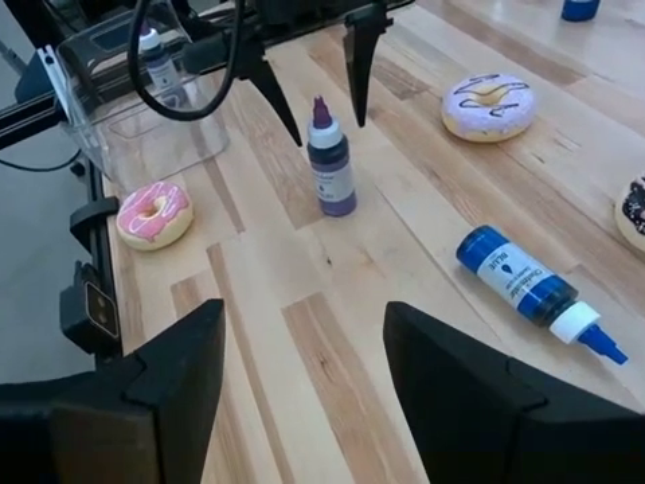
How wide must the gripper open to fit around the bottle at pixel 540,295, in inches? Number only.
1.3

